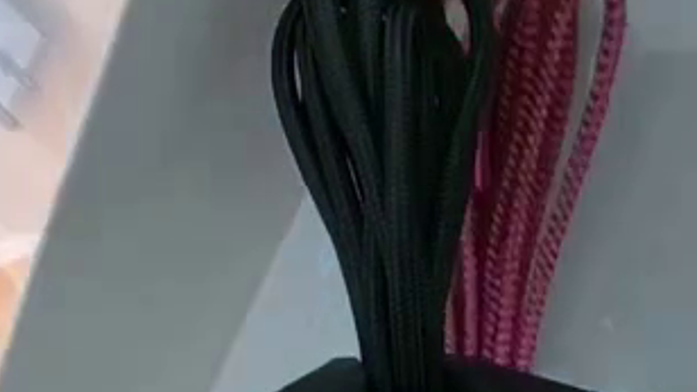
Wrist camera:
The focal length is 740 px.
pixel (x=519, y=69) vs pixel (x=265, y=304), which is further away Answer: pixel (x=265, y=304)
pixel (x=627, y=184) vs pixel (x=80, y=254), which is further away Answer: pixel (x=627, y=184)
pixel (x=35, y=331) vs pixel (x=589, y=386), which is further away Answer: pixel (x=589, y=386)
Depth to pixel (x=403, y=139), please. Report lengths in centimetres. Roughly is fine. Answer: 10
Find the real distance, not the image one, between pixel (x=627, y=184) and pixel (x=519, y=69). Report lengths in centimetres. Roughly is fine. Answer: 3
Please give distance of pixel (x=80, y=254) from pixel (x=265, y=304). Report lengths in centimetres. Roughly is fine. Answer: 7
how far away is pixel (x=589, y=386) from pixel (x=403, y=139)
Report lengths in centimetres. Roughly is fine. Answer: 10
